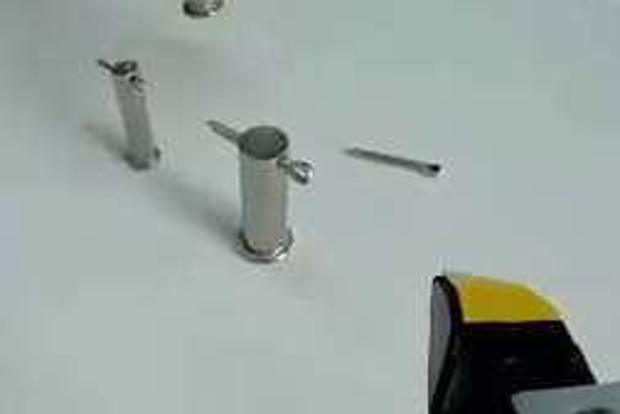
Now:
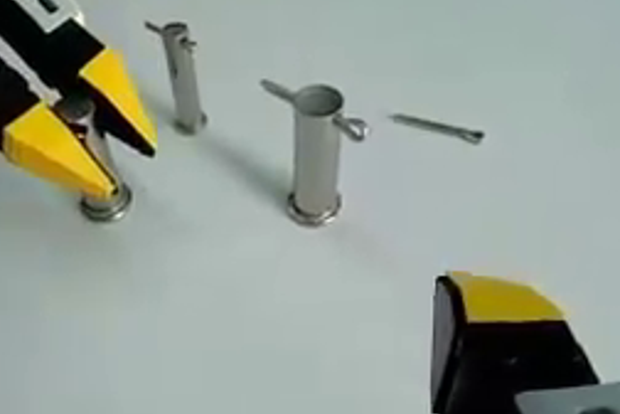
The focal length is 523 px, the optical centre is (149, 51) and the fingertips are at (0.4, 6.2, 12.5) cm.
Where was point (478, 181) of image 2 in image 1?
[437, 210]
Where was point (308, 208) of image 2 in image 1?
[259, 245]
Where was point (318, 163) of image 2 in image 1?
[266, 203]
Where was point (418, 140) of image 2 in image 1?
[373, 174]
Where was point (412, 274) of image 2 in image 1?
[369, 309]
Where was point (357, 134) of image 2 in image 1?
[302, 176]
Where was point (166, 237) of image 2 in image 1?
[118, 273]
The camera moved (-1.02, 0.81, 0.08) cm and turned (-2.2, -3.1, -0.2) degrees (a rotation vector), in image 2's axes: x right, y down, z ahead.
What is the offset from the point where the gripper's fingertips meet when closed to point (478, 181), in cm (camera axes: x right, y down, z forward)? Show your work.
Same point in image 1: (437, 210)
Lens distortion: too large to triangulate
Depth by eye ≈ 21.2 cm
Right of the camera ≈ 15.9 cm
Down from the camera ≈ 6.3 cm
Offset = (right, down, depth) - fingertips = (15.9, 6.3, 21.2) - (0.4, 6.2, 12.5) = (15.5, 0.1, 8.7) cm
Between the fingers? no
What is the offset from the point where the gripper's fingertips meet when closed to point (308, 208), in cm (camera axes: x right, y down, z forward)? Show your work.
Same point in image 1: (259, 245)
Lens distortion: too large to triangulate
Depth by eye ≈ 21.4 cm
Right of the camera ≈ 6.9 cm
Down from the camera ≈ 6.8 cm
Offset = (right, down, depth) - fingertips = (6.9, 6.8, 21.4) - (0.4, 6.2, 12.5) = (6.5, 0.6, 8.9) cm
Between the fingers? no
